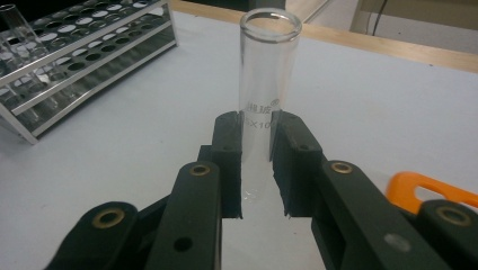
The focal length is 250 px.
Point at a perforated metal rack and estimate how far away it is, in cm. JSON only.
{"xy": [95, 36], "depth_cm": 27.4}
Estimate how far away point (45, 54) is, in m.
0.242
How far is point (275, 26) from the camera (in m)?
0.073
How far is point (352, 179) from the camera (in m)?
0.068
